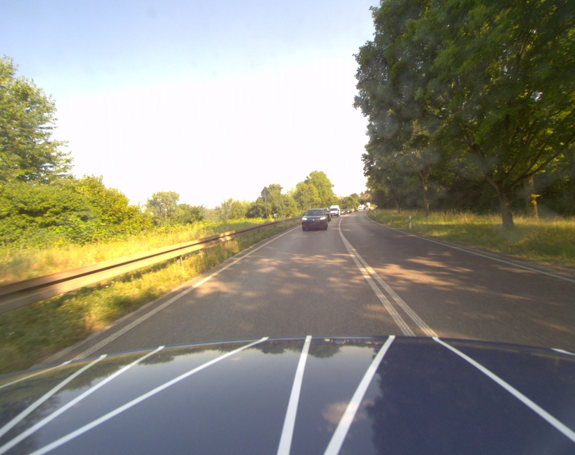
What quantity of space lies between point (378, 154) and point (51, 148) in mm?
16652

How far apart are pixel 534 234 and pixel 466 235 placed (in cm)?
262

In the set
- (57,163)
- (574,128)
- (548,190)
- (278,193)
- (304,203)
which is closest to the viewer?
(574,128)

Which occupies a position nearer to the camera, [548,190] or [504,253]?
[504,253]

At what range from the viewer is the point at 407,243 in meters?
10.7

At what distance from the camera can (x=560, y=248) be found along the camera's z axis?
23.1 feet

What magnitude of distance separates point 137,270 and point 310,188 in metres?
66.3

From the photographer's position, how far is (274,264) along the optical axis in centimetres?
776

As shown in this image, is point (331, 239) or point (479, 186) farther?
point (479, 186)

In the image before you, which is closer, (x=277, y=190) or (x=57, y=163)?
(x=57, y=163)

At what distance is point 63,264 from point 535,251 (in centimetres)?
1303

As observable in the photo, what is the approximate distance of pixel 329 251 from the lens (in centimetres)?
957

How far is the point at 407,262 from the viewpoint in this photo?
7.11 meters

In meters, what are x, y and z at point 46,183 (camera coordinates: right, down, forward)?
(-13.23, -2.49, 14.86)

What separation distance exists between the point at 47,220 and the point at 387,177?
36.0m

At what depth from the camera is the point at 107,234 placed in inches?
528

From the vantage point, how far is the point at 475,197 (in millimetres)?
33234

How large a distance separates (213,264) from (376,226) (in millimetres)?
17419

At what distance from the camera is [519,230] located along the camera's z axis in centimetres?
1093

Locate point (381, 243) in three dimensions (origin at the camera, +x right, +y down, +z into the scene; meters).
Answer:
(4.38, 0.73, 10.97)

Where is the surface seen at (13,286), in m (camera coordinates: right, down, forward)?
(-4.79, 1.02, 4.90)

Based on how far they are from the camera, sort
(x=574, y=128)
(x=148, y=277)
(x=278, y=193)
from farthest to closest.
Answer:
1. (x=278, y=193)
2. (x=574, y=128)
3. (x=148, y=277)

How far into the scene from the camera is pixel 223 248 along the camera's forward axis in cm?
1046
